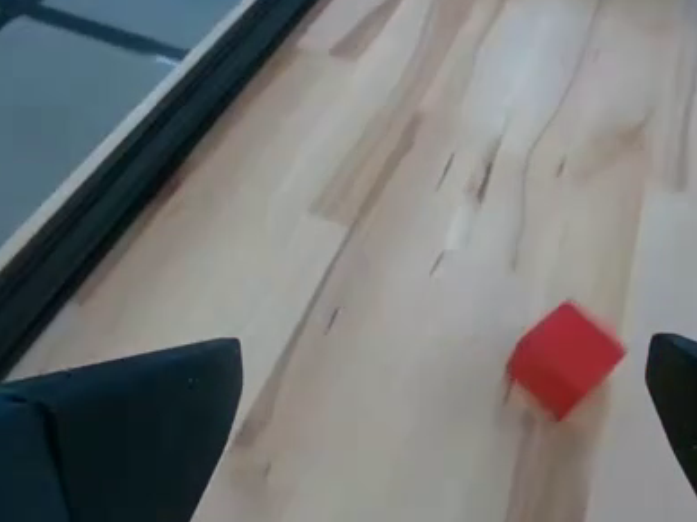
(1) How far are the surface at <424, 52> and the surface at <383, 449> from each other?
Solution: around 24.5 cm
(2) Based on this photo, what's the distance between the surface at <475, 259> and the surface at <381, 128>?
Solution: around 9.7 cm
(3) Please give distance of the surface at <577, 296> from the surface at <627, 397>.
Solution: around 4.9 cm
(4) What's the range from the camera to the surface at <475, 259>?
Solution: around 27.0 cm
(5) How much farther than the surface at <383, 449> is the surface at <381, 128> from the camera?
Solution: around 9.9 cm
(6) What is the distance between the camera and the surface at <627, 397>?
Solution: around 23.1 cm
